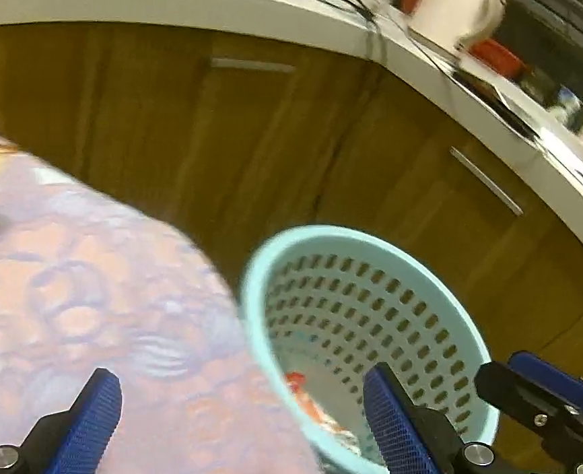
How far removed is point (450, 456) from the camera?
7.6cm

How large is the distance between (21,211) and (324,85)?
0.519 metres

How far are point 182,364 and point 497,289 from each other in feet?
1.813

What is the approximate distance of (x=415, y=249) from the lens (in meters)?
0.683

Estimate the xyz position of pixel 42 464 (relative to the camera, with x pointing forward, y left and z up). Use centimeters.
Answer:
(6.4, 5.0, -4.6)

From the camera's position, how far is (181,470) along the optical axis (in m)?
0.150

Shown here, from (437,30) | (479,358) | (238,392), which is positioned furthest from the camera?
(437,30)

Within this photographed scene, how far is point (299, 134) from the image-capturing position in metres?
0.680

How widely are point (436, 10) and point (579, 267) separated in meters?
0.660

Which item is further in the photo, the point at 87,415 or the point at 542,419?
the point at 542,419

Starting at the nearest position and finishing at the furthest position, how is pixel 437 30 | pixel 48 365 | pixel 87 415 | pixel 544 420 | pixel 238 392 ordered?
pixel 87 415
pixel 544 420
pixel 48 365
pixel 238 392
pixel 437 30

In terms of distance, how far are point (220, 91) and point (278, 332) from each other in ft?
1.010

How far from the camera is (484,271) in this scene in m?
0.602

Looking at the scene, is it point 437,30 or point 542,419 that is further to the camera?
point 437,30

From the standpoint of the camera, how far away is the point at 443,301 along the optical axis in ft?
1.421

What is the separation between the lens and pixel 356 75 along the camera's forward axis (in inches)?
25.10

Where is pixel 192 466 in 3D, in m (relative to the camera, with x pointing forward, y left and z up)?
(0.154, 0.041, -0.098)

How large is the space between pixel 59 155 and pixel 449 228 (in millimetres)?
562

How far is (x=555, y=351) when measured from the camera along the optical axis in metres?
0.532

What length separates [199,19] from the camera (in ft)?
1.245

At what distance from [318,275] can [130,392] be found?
29.8 cm

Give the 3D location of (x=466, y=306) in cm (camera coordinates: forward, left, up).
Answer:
(63.2, -29.1, -10.8)
